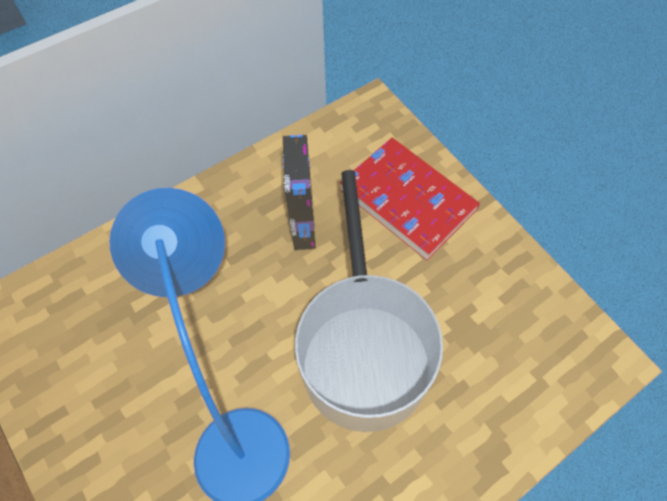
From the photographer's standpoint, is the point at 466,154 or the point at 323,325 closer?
the point at 323,325

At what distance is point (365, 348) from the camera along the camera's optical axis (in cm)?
90.9

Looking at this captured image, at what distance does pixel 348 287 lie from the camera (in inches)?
34.00

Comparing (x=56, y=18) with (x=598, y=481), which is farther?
(x=56, y=18)

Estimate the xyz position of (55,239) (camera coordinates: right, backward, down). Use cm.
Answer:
(-59.0, -130.1, -2.4)

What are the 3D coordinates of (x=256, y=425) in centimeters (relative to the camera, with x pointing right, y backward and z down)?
(-10.8, -84.5, 24.8)

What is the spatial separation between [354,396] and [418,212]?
327 millimetres

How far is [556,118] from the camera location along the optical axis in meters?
2.280

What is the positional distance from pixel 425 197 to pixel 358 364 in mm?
313

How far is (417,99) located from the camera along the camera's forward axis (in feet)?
7.647

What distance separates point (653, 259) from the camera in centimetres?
198.7

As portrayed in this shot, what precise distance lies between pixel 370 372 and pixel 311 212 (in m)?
0.257

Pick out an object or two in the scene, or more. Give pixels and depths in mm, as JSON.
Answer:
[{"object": "box", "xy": [299, 191], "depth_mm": 837}, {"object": "pot", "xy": [366, 342], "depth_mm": 913}, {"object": "book", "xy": [412, 198], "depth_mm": 1011}]

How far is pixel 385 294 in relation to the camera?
883mm

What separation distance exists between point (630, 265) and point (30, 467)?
185.4cm

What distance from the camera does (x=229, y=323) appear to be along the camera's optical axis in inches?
36.85

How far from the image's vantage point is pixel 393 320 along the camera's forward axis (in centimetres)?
92.9

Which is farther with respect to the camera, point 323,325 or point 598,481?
point 598,481
